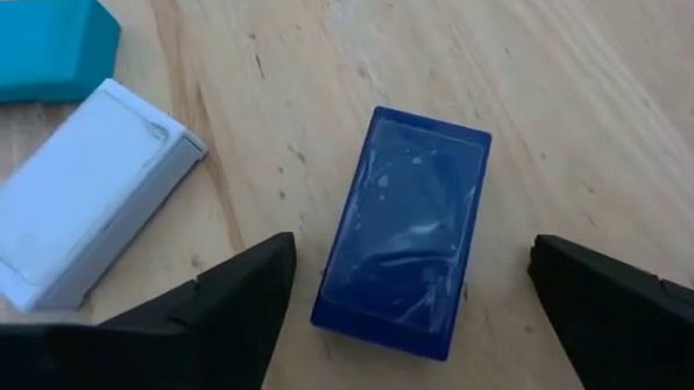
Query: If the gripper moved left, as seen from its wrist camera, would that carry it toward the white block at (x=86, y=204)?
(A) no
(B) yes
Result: (B)
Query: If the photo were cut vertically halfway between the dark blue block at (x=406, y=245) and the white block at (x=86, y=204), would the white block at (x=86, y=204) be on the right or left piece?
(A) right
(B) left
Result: (B)
